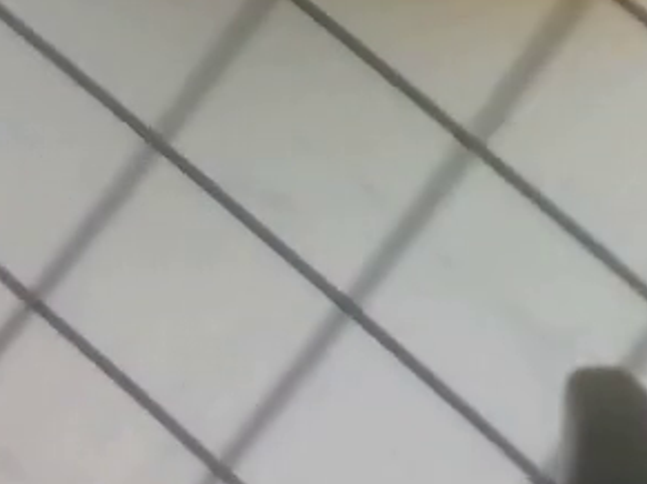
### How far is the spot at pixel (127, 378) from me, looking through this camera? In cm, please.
~26.6 cm

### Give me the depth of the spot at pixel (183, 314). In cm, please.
~26.6 cm

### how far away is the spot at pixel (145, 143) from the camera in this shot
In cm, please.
~27.0 cm

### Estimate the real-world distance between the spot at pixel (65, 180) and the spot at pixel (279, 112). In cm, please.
~4.5 cm

